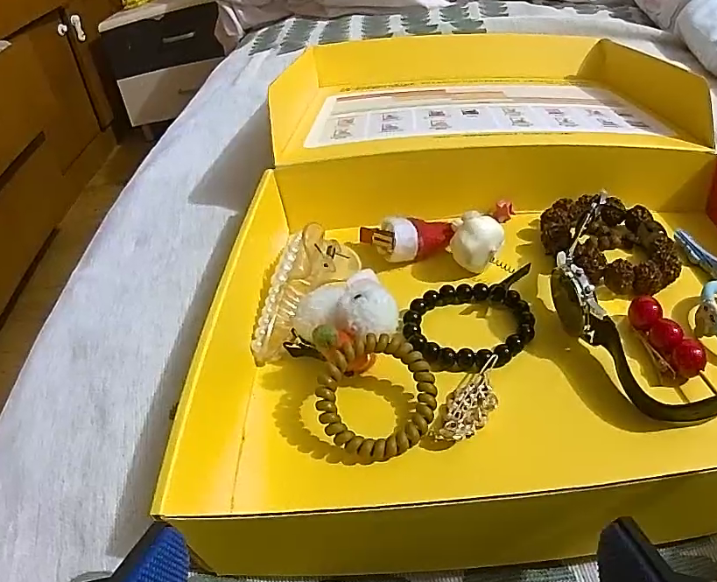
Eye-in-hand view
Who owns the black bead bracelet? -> The photo can't tell us who owns the black bead bracelet.
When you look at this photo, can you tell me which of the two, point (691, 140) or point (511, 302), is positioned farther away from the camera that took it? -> point (691, 140)
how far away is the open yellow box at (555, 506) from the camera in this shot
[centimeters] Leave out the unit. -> 15.7
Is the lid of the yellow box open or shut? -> The lid of the yellow box is open.
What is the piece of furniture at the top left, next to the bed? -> A small cabinet with drawers
